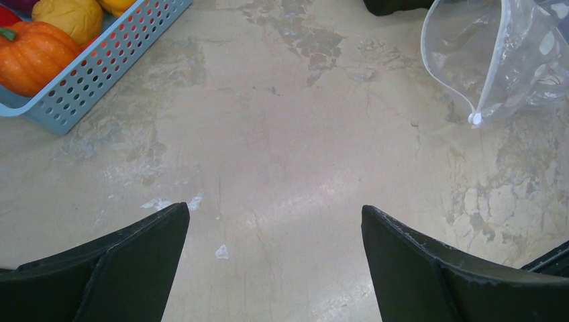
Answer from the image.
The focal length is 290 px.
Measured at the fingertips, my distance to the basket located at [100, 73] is 313 mm.
